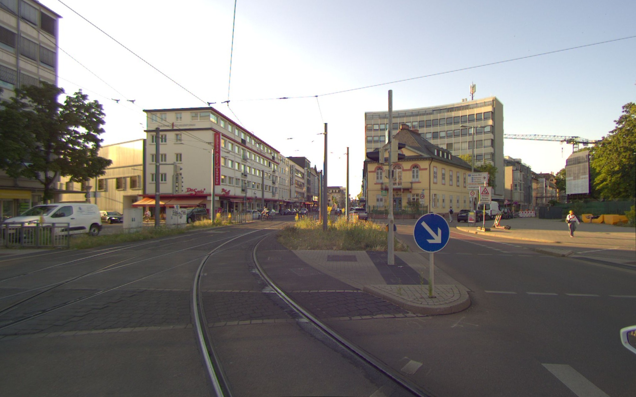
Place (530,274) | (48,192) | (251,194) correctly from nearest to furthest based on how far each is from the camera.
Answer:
(530,274) → (48,192) → (251,194)

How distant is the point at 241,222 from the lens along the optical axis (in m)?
32.4

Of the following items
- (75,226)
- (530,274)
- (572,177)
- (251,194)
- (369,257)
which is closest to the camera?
(530,274)

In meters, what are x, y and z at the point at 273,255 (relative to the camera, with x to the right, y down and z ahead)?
(-1.49, 1.65, 10.27)

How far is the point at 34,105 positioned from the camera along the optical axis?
29577 mm

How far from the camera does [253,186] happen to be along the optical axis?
68035mm

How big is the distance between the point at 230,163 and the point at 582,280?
54.3 m

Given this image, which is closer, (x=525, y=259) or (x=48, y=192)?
(x=525, y=259)

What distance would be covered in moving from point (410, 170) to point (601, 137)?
31782mm

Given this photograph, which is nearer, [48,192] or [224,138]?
[48,192]

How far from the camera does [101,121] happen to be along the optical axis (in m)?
28.4

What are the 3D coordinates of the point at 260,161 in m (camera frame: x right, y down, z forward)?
(-13.34, -8.35, 72.04)

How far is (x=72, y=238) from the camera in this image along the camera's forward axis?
15224 millimetres

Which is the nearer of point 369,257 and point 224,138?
point 369,257

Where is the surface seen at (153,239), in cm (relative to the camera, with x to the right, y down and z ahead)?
(-815, 179, 1594)

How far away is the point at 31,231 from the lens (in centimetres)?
1249

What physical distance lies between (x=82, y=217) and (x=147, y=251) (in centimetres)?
891

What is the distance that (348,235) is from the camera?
45.1 ft

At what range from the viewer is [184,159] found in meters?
48.4

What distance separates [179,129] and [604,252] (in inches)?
1958

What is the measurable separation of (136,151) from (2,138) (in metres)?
29.3

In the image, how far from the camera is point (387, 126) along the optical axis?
870 cm

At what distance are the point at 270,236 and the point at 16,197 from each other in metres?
24.2
